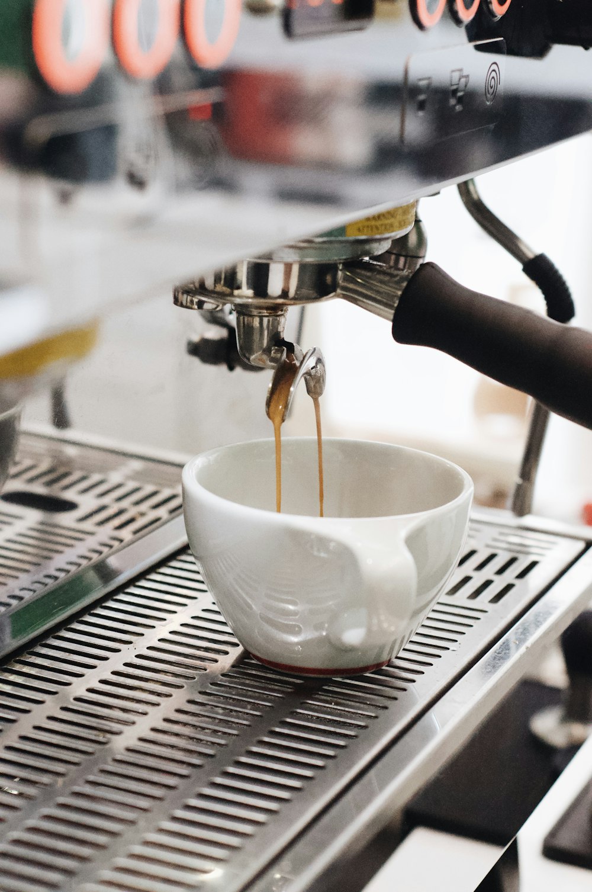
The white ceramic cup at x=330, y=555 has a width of 88 millimeters.
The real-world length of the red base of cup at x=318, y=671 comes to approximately 45 millimeters.
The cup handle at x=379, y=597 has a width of 18 millimeters.
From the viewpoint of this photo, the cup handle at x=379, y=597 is 499 millimeters away.
